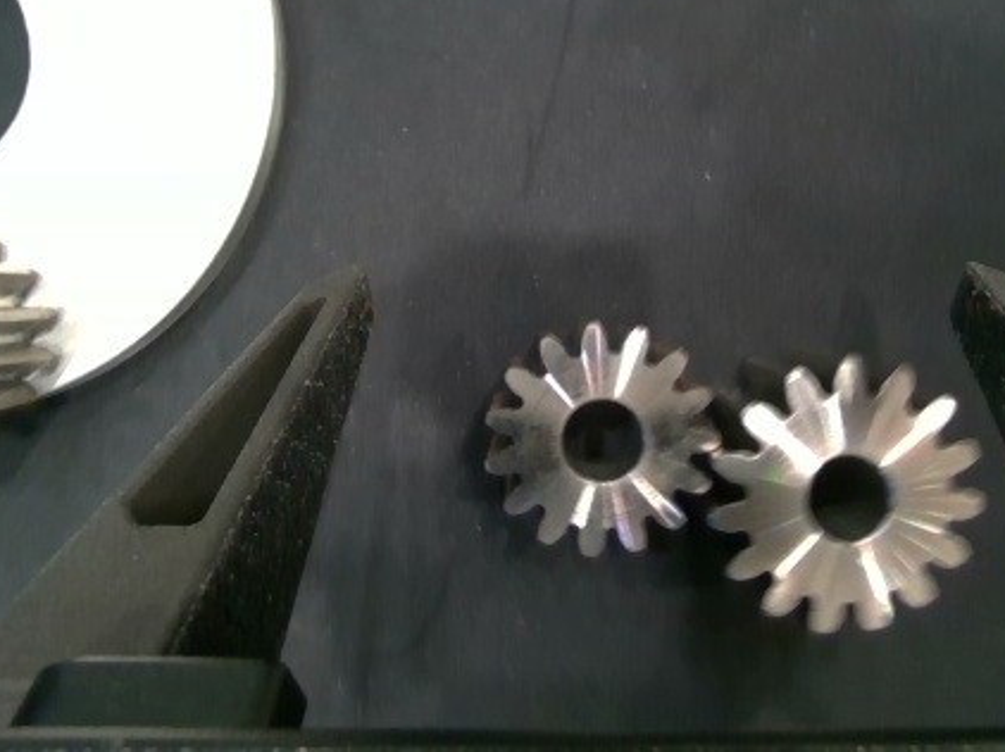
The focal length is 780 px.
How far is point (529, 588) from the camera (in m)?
0.165
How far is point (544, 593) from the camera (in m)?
0.166
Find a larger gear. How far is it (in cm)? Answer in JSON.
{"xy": [846, 489], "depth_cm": 14.4}
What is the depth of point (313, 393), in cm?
9.9
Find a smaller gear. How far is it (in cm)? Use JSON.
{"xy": [601, 441], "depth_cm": 15.3}
